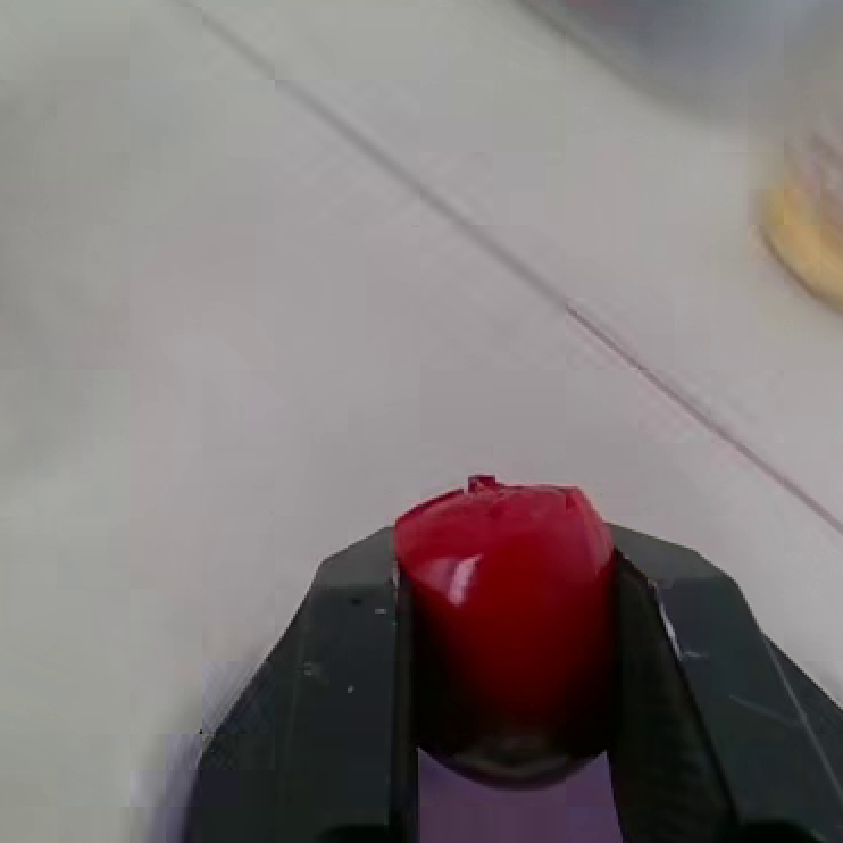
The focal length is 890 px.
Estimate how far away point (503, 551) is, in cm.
7.8
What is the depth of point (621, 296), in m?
0.31
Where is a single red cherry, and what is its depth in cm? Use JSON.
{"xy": [505, 594], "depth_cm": 7.8}
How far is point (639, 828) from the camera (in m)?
0.07
